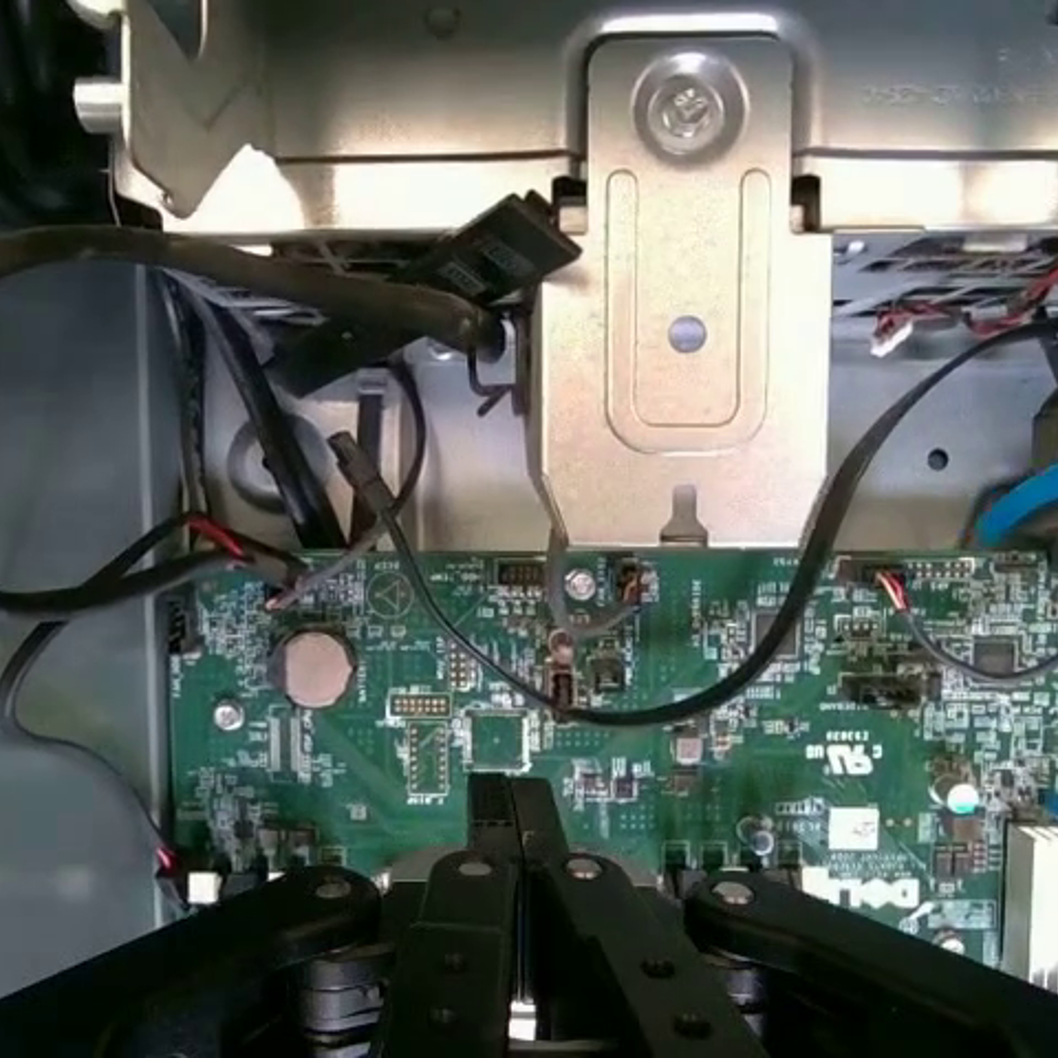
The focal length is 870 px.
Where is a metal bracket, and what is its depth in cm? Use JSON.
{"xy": [682, 336], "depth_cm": 14.4}
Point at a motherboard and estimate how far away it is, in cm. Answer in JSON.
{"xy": [873, 772], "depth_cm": 23.1}
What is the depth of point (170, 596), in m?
0.23
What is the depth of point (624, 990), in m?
0.08
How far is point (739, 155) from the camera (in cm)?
14.3
